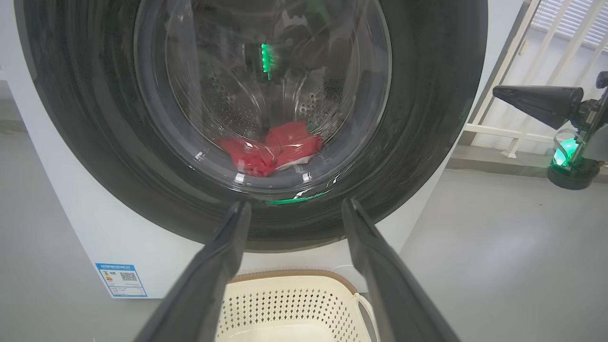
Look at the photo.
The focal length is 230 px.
What's the front-to-back distance from the point at (x=459, y=114) to the point at (x=498, y=282), relative to the camera in cm? Digits only.
=> 41.5
Estimate the camera's range to the point at (x=147, y=258). I need it in cm. Digits only.
=> 40.9
Please report the distance between the lens and the white washing machine near (x=86, y=237). I need it in cm. Digits only.
=> 36.9
How far is the point at (x=383, y=253) from me, looking through this camera in cm? Digits only.
=> 7.2
How far into the scene is the point at (x=409, y=134), counting from the camera in cm? Digits only.
=> 30.2
Give the depth of the point at (x=471, y=305) relative to the camera. I need it in cm. Digits only.
=> 61.5
Looking at this photo, what's the depth of the point at (x=468, y=143) in cm? Digits only.
=> 162.3
